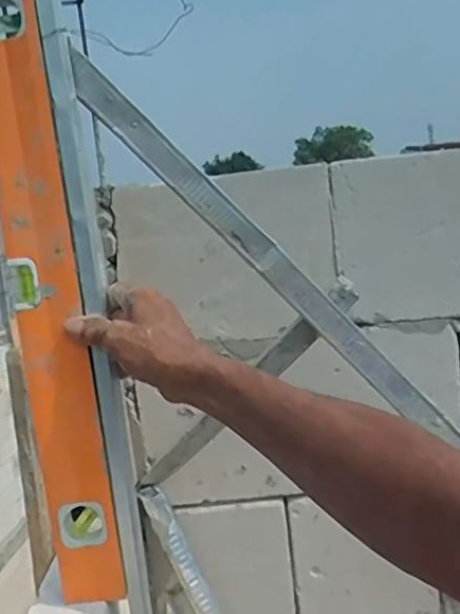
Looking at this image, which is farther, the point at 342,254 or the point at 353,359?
the point at 342,254

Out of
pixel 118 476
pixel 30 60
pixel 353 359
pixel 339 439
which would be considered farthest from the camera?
pixel 353 359

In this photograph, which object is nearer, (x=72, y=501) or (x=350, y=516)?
(x=350, y=516)

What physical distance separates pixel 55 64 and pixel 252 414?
32.3 centimetres

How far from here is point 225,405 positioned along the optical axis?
43.7 cm

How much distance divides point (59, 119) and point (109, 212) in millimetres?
225

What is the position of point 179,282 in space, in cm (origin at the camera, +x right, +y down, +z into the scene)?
(-6.2, -3.0, 72.7)

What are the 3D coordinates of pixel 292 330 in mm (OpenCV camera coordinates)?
(65, 25, 629)

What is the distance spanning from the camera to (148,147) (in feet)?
1.77

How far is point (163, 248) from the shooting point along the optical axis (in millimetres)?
716

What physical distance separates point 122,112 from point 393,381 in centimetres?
37.1

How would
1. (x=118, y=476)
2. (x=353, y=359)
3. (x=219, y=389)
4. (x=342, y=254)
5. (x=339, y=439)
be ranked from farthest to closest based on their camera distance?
(x=342, y=254) → (x=353, y=359) → (x=118, y=476) → (x=219, y=389) → (x=339, y=439)

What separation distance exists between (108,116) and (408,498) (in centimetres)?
39.3

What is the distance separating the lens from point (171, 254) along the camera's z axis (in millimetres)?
716

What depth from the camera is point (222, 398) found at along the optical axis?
0.44 metres

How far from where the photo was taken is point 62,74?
1.612ft

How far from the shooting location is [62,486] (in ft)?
1.75

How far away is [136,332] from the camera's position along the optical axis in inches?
18.26

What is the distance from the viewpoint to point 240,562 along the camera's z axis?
2.522 feet

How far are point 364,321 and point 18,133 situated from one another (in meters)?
0.45

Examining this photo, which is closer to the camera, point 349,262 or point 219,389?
point 219,389

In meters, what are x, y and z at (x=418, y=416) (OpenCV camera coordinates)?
(0.195, 0.113, 0.628)

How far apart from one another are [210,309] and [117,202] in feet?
0.55
